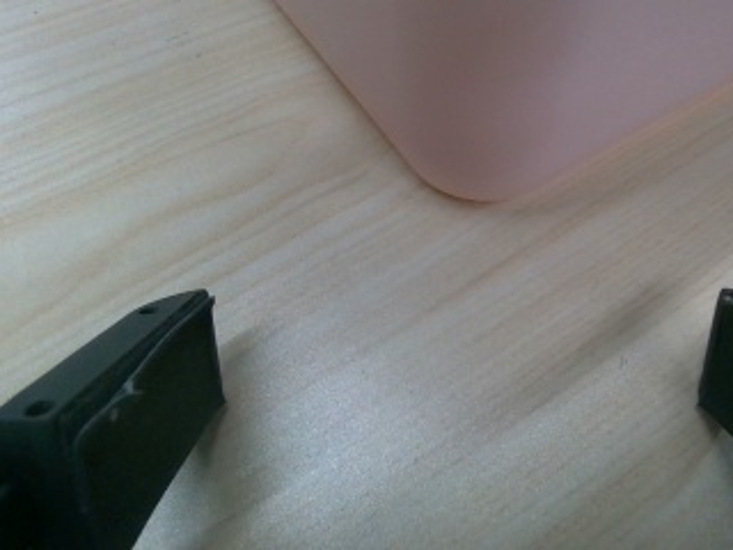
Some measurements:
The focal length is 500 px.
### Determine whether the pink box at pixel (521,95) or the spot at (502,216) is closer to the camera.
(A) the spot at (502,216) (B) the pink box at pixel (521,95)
B

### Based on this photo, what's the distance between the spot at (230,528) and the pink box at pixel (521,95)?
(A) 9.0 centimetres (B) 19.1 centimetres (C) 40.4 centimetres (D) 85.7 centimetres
A

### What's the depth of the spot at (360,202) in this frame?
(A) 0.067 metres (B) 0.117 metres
B

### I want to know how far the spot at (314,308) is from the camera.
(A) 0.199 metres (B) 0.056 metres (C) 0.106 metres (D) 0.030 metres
C

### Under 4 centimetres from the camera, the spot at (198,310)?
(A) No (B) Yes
A

